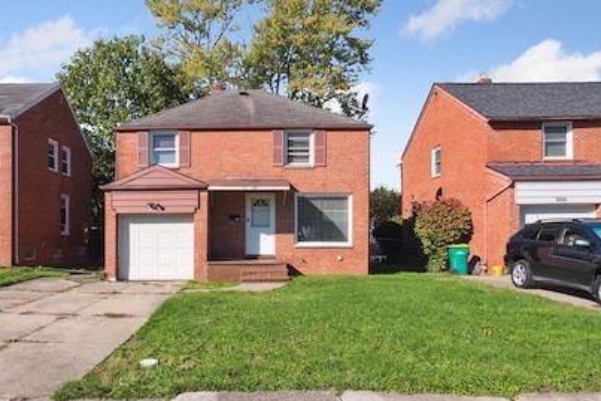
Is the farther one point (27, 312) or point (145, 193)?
point (145, 193)

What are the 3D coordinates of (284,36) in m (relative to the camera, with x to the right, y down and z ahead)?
(-1.30, -10.79, 29.87)

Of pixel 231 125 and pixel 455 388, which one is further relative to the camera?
pixel 231 125

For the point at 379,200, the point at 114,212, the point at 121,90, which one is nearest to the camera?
the point at 114,212

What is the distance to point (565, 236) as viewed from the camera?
36.5 feet

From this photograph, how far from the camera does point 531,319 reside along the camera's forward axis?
25.1ft

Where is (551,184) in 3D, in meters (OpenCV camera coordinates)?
(8.43, -0.47, 16.41)

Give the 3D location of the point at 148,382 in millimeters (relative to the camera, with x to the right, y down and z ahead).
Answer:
(-1534, 1833, 4047)

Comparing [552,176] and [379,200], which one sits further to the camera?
[379,200]

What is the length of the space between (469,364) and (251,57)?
1099 inches

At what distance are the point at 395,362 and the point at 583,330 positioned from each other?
3.67 metres

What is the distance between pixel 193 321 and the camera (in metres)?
6.85

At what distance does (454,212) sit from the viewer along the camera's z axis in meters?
17.6

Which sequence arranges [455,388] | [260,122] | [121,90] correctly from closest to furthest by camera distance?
[455,388]
[260,122]
[121,90]

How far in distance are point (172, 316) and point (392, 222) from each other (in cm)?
1715

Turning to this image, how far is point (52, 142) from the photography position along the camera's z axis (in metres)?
18.7

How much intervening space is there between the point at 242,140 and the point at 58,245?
34.1 ft

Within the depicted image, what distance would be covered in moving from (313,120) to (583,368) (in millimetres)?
12504

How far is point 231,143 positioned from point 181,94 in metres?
15.2

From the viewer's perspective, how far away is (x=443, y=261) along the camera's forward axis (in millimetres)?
17221

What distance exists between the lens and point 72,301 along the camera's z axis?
29.7ft

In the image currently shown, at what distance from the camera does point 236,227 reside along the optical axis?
600 inches

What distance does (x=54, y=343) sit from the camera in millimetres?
5549
